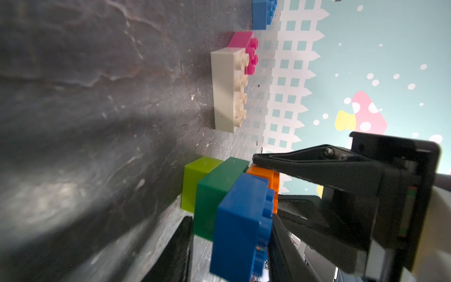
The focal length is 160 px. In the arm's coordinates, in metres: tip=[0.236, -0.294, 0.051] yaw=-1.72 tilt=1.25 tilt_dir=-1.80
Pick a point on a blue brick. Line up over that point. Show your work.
Blue brick: pixel (245, 209)
Where the gripper would land: (211, 220)
Gap right in the picture ≈ 0.000 m
Gap up in the picture ≈ 0.019 m
Picture right, in the arm's axes = (cos(yaw), sin(yaw)) = (cos(-1.72), sin(-1.72)) = (-0.149, -0.989)
Picture up, in the arm's axes = (-sin(yaw), cos(yaw)) = (0.989, -0.149)
Move = gap right · picture right + gap up · picture up = 0.000 · (-0.149, -0.989) + 0.019 · (0.989, -0.149) = (0.019, -0.003) m
Target = tip + move = (0.236, -0.294) + (0.019, -0.003) = (0.255, -0.297) m
Length of the move = √(0.019² + (-0.003)²) = 0.019 m
Lined up before moving (within 0.02 m)? 0.019 < 0.02, so yes
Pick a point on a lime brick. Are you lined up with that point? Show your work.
Lime brick: pixel (198, 168)
Where the gripper would land: (211, 220)
Gap right in the picture ≈ 0.021 m (as if seen from straight overhead; perspective puts the point's pixel left of the landing spot)
Gap up in the picture ≈ 0.017 m
Picture right, in the arm's axes = (cos(yaw), sin(yaw)) = (cos(-1.72), sin(-1.72)) = (-0.149, -0.989)
Picture up, in the arm's axes = (-sin(yaw), cos(yaw)) = (0.989, -0.149)
Move = gap right · picture right + gap up · picture up = 0.021 · (-0.149, -0.989) + 0.017 · (0.989, -0.149) = (0.014, -0.023) m
Target = tip + move = (0.236, -0.294) + (0.014, -0.023) = (0.250, -0.317) m
Length of the move = √(0.014² + (-0.023)²) = 0.027 m
Lined up (within 0.02 m)? 0.027 ≥ 0.02, so no
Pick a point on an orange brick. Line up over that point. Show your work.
Orange brick: pixel (266, 173)
Where the gripper would land: (211, 220)
Gap right in the picture ≈ 0.053 m
Gap up in the picture ≈ -0.003 m
Picture right, in the arm's axes = (cos(yaw), sin(yaw)) = (cos(-1.72), sin(-1.72)) = (-0.149, -0.989)
Picture up, in the arm's axes = (-sin(yaw), cos(yaw)) = (0.989, -0.149)
Move = gap right · picture right + gap up · picture up = 0.053 · (-0.149, -0.989) + (-0.003) · (0.989, -0.149) = (-0.011, -0.052) m
Target = tip + move = (0.236, -0.294) + (-0.011, -0.052) = (0.225, -0.346) m
Length of the move = √((-0.011)² + (-0.052)²) = 0.053 m
Lined up before moving (within 0.02 m)? 0.053 ≥ 0.02, so no
